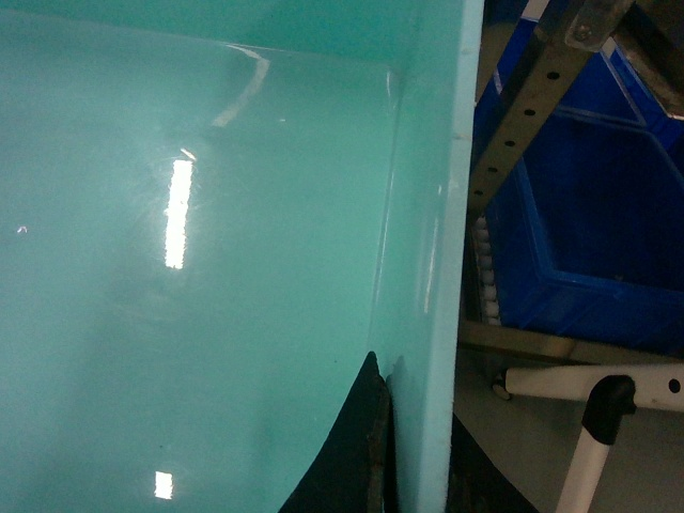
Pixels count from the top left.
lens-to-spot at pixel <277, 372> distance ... 15.6 cm
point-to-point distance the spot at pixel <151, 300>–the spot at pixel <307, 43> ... 12.4 cm
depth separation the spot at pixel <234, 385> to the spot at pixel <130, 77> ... 3.0 cm
